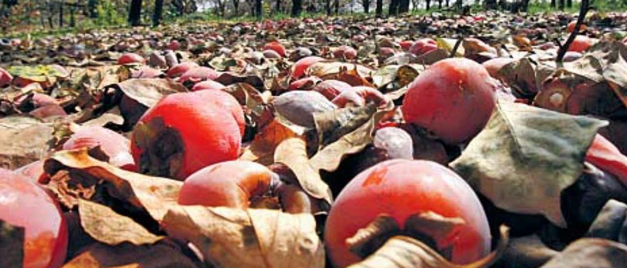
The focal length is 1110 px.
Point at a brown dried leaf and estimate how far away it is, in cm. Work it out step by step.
Pixel: (120, 181)
Edges: (51, 156), (176, 201)
Span in pixels = sqrt((176 - 51)^2 + (201 - 156)^2) = 133 px
Actual span ≈ 7.6 cm
Distance from the camera = focal length * actual span / span in pixels = 1110 * 7.6 / 133 = 63.4 cm
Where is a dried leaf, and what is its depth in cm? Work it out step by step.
Pixel: (528, 158)
Edges: (461, 176), (606, 124)
Span in pixels = sqrt((606 - 461)^2 + (176 - 124)^2) = 154 px
Actual span ≈ 8.8 cm
Distance from the camera = focal length * actual span / span in pixels = 1110 * 8.8 / 154 = 63.4 cm
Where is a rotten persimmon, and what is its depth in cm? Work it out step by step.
Pixel: (187, 134)
Edges: (132, 154), (241, 111)
Span in pixels = sqrt((241 - 132)^2 + (154 - 111)^2) = 117 px
Actual span ≈ 7.5 cm
Distance from the camera = focal length * actual span / span in pixels = 1110 * 7.5 / 117 = 71.2 cm
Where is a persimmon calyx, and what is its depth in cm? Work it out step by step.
Pixel: (158, 148)
Edges: (149, 122), (170, 177)
Span in pixels = sqrt((170 - 149)^2 + (177 - 122)^2) = 59 px
Actual span ≈ 3.8 cm
Distance from the camera = focal length * actual span / span in pixels = 1110 * 3.8 / 59 = 71.5 cm
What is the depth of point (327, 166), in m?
0.674
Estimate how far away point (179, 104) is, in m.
0.712
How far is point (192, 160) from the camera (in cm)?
69.3
